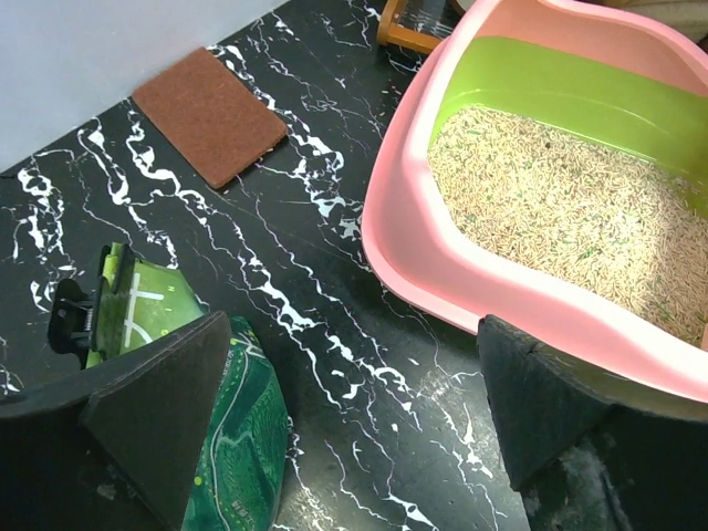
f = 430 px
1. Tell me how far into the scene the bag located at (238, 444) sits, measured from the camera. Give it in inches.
11.3
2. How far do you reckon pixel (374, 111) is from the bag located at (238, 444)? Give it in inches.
13.9
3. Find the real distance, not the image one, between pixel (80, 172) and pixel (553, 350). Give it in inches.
19.3
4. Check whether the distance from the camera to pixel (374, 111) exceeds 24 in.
No.
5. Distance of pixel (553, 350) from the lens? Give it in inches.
4.3
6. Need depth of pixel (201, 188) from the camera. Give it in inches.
17.3
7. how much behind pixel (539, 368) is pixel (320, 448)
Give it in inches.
10.7
